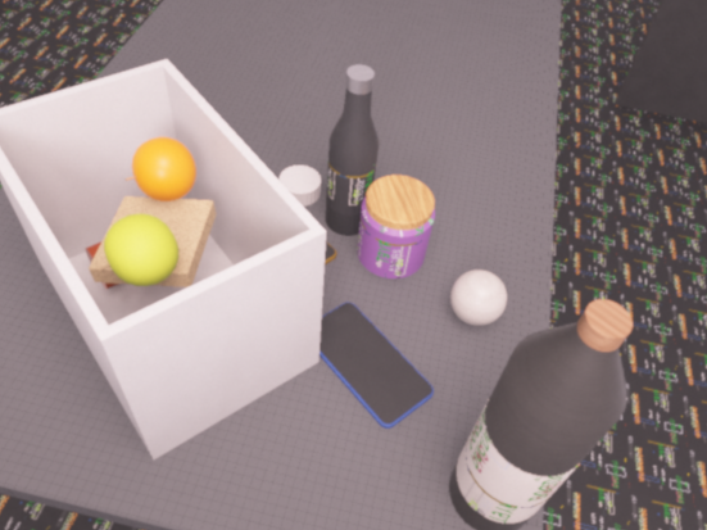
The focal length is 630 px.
What is the distance between the camera and the point at column 137, row 175? Use cm. Answer in a sentence.
Measured from the camera, the point at column 137, row 175 is 64.6 centimetres away.

is the camera less than 100 centimetres away from the phone seen at column 371, row 366
Answer yes or no.
Yes

Please tell me the depth of the jar seen at column 395, row 226 as seen from the camera. Use cm. Answer in a sentence.
The estimated depth of the jar seen at column 395, row 226 from the camera is 72.8 centimetres.

Let me know how far beyond the point at column 516, row 434 the point at column 679, row 73 sits along the viewing direction. Use cm. Answer in a sentence.
Subtracting the depth of the point at column 516, row 434 from that of the point at column 679, row 73 gives 194.9 centimetres.

Find which of the bottle seen at column 352, row 154 and the point at column 220, row 384 lies farther from the camera. Answer in a sentence.
Out of the bottle seen at column 352, row 154 and the point at column 220, row 384, the one further from the camera is the bottle seen at column 352, row 154.

Would the point at column 495, row 431 be farther from the viewpoint than the point at column 340, row 377? Answer yes or no.
No

Determine whether the point at column 599, row 282 is located at a distance greater than 320 centimetres from the camera. Answer yes or no.
No

